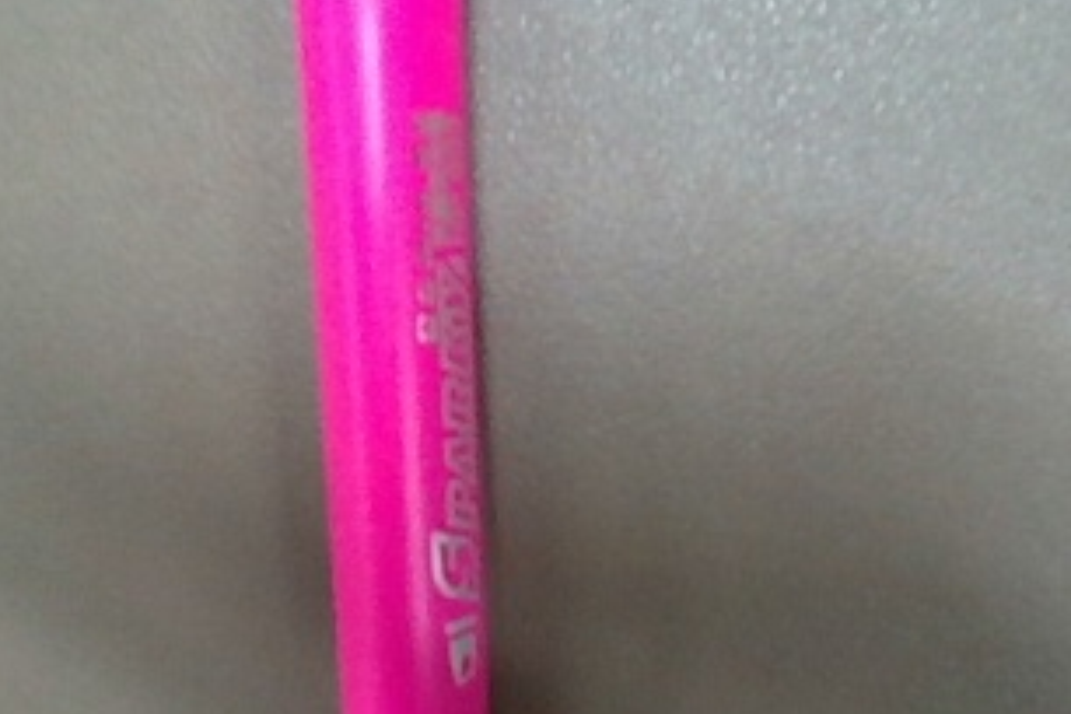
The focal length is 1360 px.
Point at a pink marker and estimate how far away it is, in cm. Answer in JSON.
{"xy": [397, 390], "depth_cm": 12.5}
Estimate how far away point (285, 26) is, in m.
0.132
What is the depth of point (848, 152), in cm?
12.9
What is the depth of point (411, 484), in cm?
12.8
